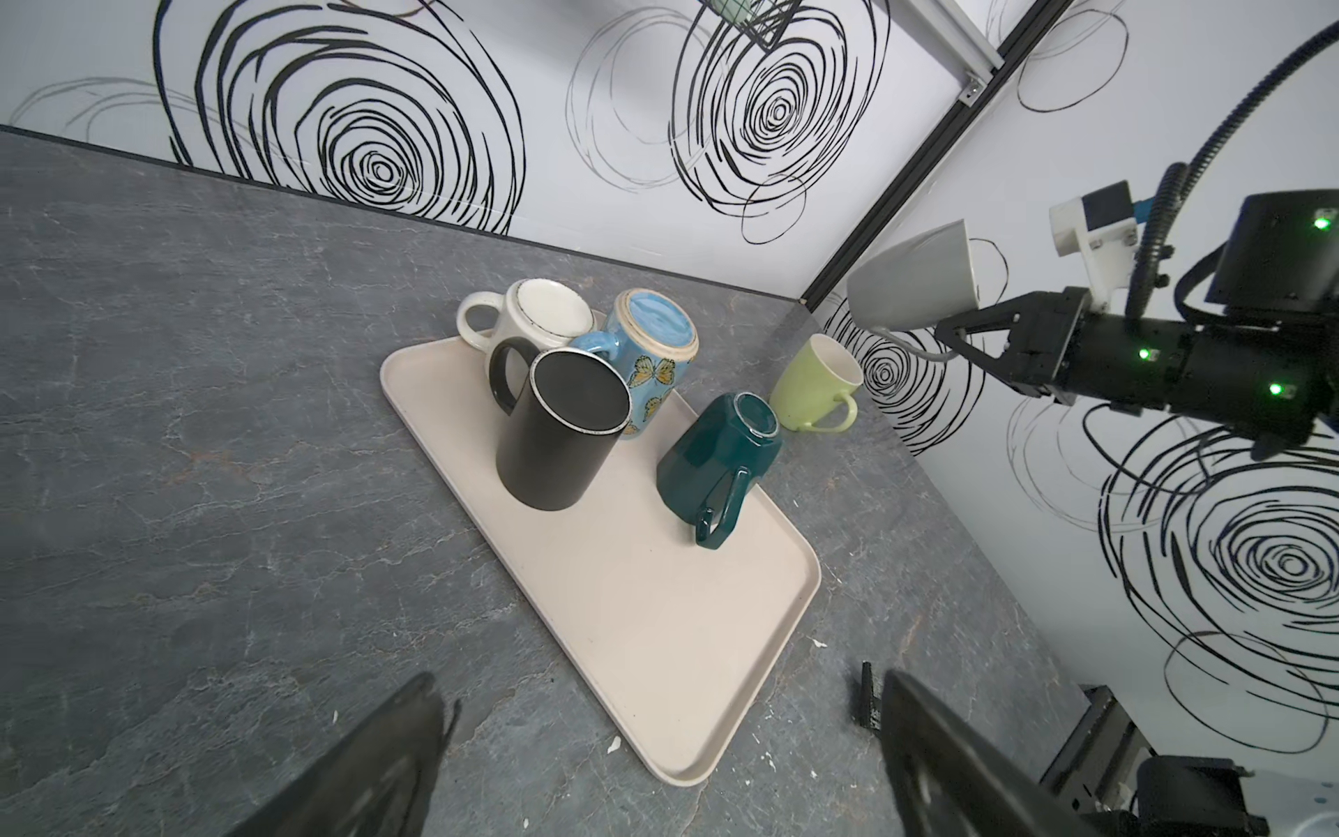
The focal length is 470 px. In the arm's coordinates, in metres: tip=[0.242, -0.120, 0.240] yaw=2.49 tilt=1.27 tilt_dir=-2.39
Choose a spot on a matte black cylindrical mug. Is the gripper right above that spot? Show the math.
Matte black cylindrical mug: pixel (569, 411)
Spot straight below the gripper: (452, 827)
Gap right in the image ~ 0.002 m
Gap up in the image ~ 0.203 m
Image right, in the arm's axes = (cos(yaw), sin(yaw)) = (cos(2.49), sin(2.49)) = (-0.795, 0.606)
Image up, in the arm's axes = (-sin(yaw), cos(yaw)) = (-0.606, -0.795)
Move = gap right * image right + gap up * image up = 0.002 * (-0.795, 0.606) + 0.203 * (-0.606, -0.795) = (-0.125, -0.160) m
Goal = tip + move = (0.242, -0.120) + (-0.125, -0.160) = (0.117, -0.280) m
Length of the move = sqrt((-0.125)**2 + (-0.160)**2) = 0.203 m
Lined up (within 0.02 m)? 0.203 >= 0.02, so no
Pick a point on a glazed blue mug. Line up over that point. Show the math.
Glazed blue mug: pixel (648, 338)
Spot straight below the gripper: (452, 827)
Gap right in the image ~ 0.054 m
Gap up in the image ~ 0.290 m
Image right, in the arm's axes = (cos(yaw), sin(yaw)) = (cos(2.49), sin(2.49)) = (-0.795, 0.606)
Image up, in the arm's axes = (-sin(yaw), cos(yaw)) = (-0.606, -0.795)
Move = gap right * image right + gap up * image up = 0.054 * (-0.795, 0.606) + 0.290 * (-0.606, -0.795) = (-0.219, -0.198) m
Goal = tip + move = (0.242, -0.120) + (-0.219, -0.198) = (0.023, -0.318) m
Length of the move = sqrt((-0.219)**2 + (-0.198)**2) = 0.295 m
Already lined up (within 0.02 m)? 0.295 >= 0.02, so no
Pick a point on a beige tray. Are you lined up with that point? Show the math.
Beige tray: pixel (671, 620)
Spot straight below the gripper: (452, 827)
Gap right in the image ~ 0.133 m
Gap up in the image ~ 0.127 m
Image right, in the arm's axes = (cos(yaw), sin(yaw)) = (cos(2.49), sin(2.49)) = (-0.795, 0.606)
Image up, in the arm's axes = (-sin(yaw), cos(yaw)) = (-0.606, -0.795)
Move = gap right * image right + gap up * image up = 0.133 * (-0.795, 0.606) + 0.127 * (-0.606, -0.795) = (-0.183, -0.020) m
Goal = tip + move = (0.242, -0.120) + (-0.183, -0.020) = (0.059, -0.140) m
Length of the move = sqrt((-0.183)**2 + (-0.020)**2) = 0.184 m
Lined up (within 0.02 m)? 0.184 >= 0.02, so no
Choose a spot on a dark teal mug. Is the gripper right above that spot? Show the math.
Dark teal mug: pixel (727, 448)
Spot straight below the gripper: (452, 827)
Gap right in the image ~ 0.140 m
Gap up in the image ~ 0.230 m
Image right, in the arm's axes = (cos(yaw), sin(yaw)) = (cos(2.49), sin(2.49)) = (-0.795, 0.606)
Image up, in the arm's axes = (-sin(yaw), cos(yaw)) = (-0.606, -0.795)
Move = gap right * image right + gap up * image up = 0.140 * (-0.795, 0.606) + 0.230 * (-0.606, -0.795) = (-0.251, -0.098) m
Goal = tip + move = (0.242, -0.120) + (-0.251, -0.098) = (-0.009, -0.218) m
Length of the move = sqrt((-0.251)**2 + (-0.098)**2) = 0.269 m
Lined up (within 0.02 m)? 0.269 >= 0.02, so no
